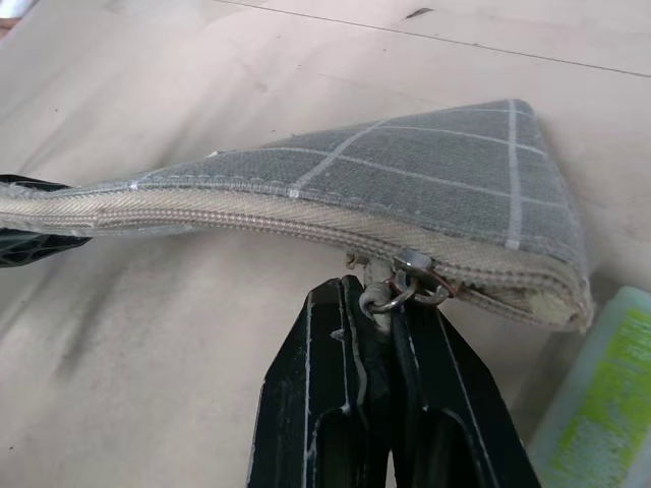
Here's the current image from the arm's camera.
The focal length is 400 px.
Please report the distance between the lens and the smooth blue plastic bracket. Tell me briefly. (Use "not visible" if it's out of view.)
not visible
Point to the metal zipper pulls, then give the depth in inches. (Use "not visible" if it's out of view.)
(x=406, y=287), 3 inches
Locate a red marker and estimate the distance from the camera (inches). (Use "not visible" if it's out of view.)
not visible
